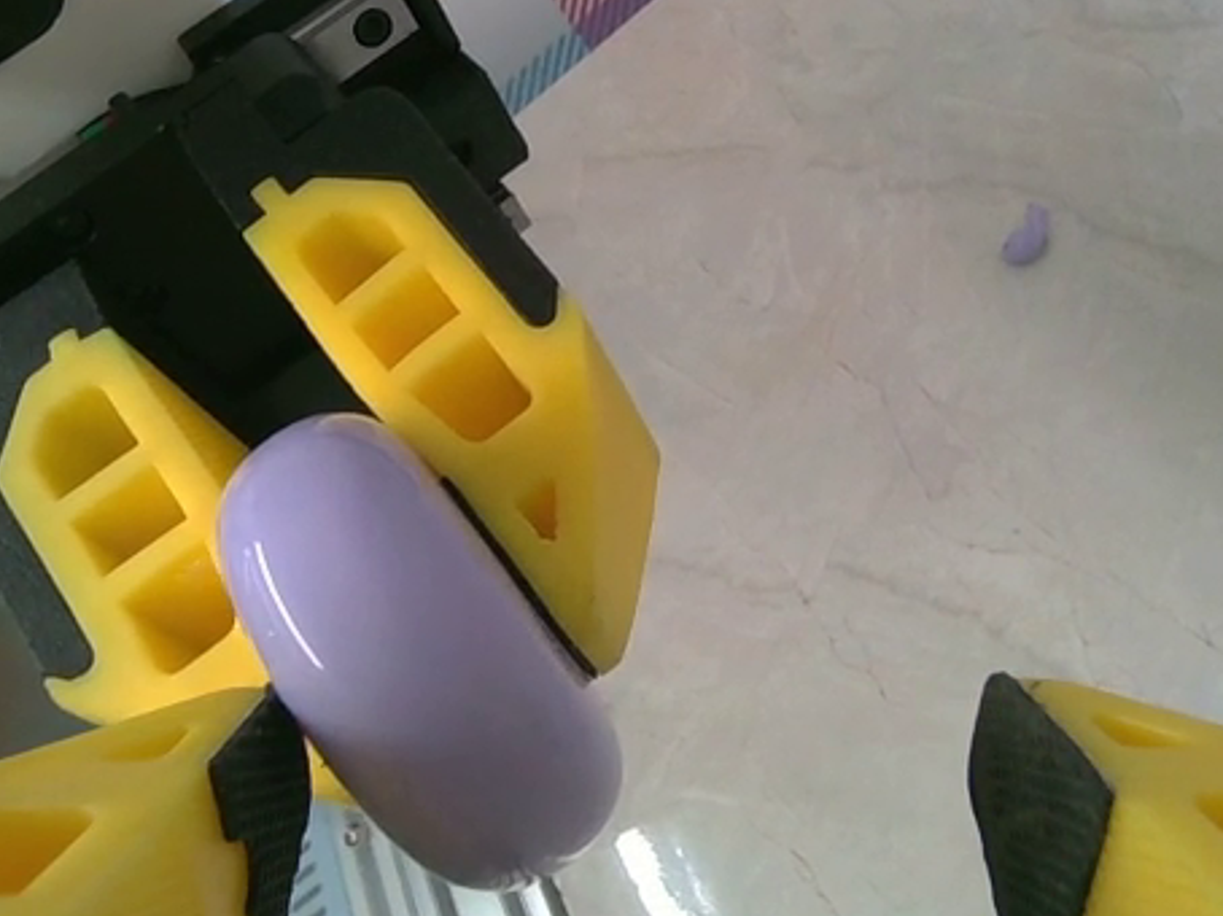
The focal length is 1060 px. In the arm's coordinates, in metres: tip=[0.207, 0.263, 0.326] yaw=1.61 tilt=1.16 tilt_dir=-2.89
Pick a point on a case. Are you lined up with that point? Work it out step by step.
Case: pixel (416, 647)
Spot straight below the gripper: below the image
Offset right in the image ≈ -0.014 m
Offset up in the image ≈ 0.006 m
Image right, in the arm's axes = (cos(yaw), sin(yaw)) = (cos(1.61), sin(1.61)) = (-0.039, 0.999)
Image up, in the arm's axes = (-sin(yaw), cos(yaw)) = (-0.999, -0.039)
Move = offset right * image right + offset up * image up = -0.014 * (-0.039, 0.999) + 0.006 * (-0.999, -0.039) = (-0.005, -0.014) m
Goal = tip + move = (0.207, 0.263) + (-0.005, -0.014) = (0.202, 0.249) m
Distance to move = sqrt((-0.005)^2 + (-0.014)^2) = 0.015 m
Lined up (within 0.02 m)? 0.015 < 0.02, so yes
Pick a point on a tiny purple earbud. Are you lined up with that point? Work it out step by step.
Tiny purple earbud: pixel (1030, 238)
Spot straight below the gripper: below the image
Offset right in the image ≈ 0.049 m
Offset up in the image ≈ 0.297 m
Image right, in the arm's axes = (cos(yaw), sin(yaw)) = (cos(1.61), sin(1.61)) = (-0.039, 0.999)
Image up, in the arm's axes = (-sin(yaw), cos(yaw)) = (-0.999, -0.039)
Move = offset right * image right + offset up * image up = 0.049 * (-0.039, 0.999) + 0.297 * (-0.999, -0.039) = (-0.299, 0.037) m
Goal = tip + move = (0.207, 0.263) + (-0.299, 0.037) = (-0.092, 0.300) m
Distance to move = sqrt((-0.299)^2 + 0.037^2) = 0.301 m
Lined up (within 0.02 m)? 0.301 >= 0.02, so no
